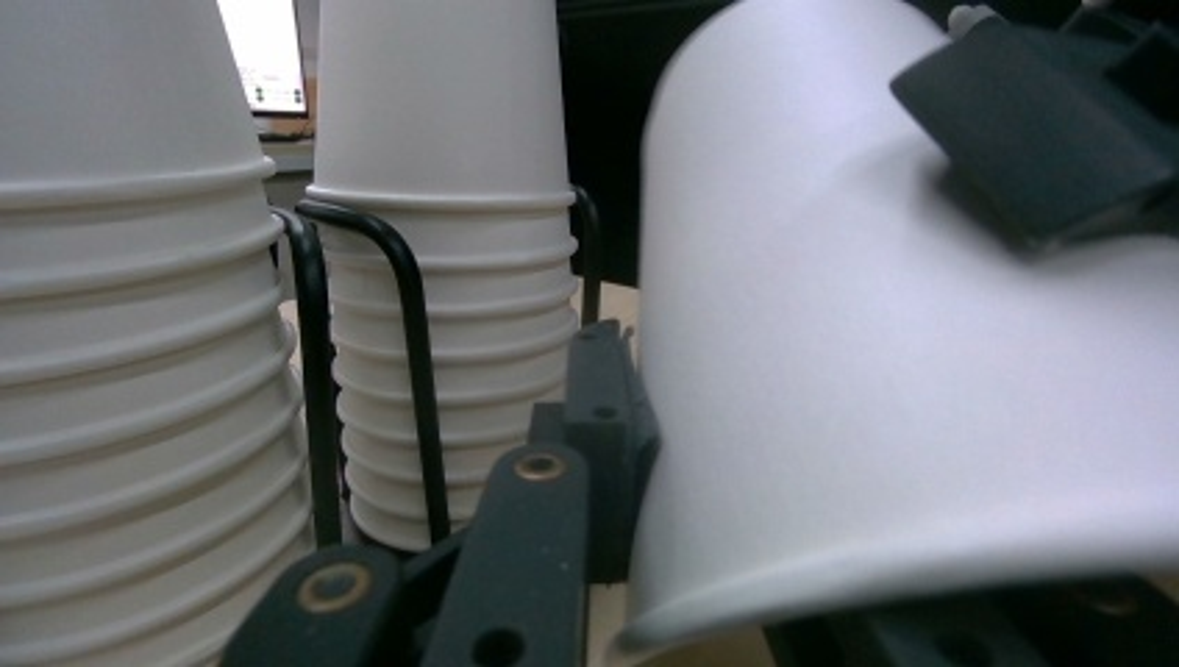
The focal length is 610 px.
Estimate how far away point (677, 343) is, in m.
0.09
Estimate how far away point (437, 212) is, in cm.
16.9
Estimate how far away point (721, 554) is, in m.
0.07
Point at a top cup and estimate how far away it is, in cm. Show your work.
Position in the image: (440, 123)
Endpoints: (321, 104), (560, 104)
Size in the image = 560 - 321 = 239 px
Actual size ≈ 7.1 cm
Depth = focal length * actual size / size in the image = 610 * 7.1 / 239 = 18.1 cm
